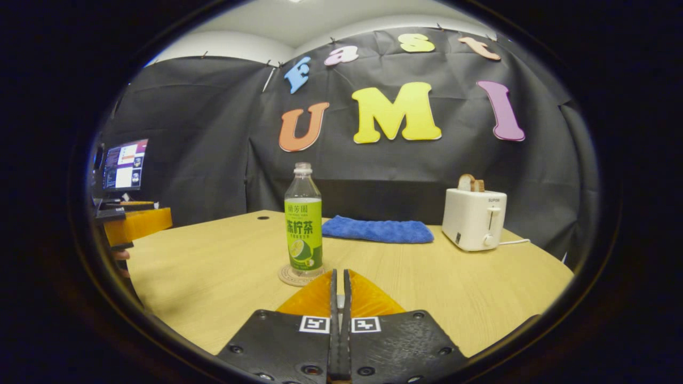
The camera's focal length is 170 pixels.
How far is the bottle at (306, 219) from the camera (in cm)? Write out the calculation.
Real size ≈ 5.4 cm
Opposite edges: (285, 220), (321, 219)
Size in pixels = √((321 − 285)² + (220 − 219)²) = 36 px
Distance = focal length × real size ÷ size in pixels = 170 × 5.4 ÷ 36 = 25.5 cm
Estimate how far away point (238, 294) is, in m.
0.17
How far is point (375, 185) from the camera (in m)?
0.63
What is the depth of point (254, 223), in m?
0.60
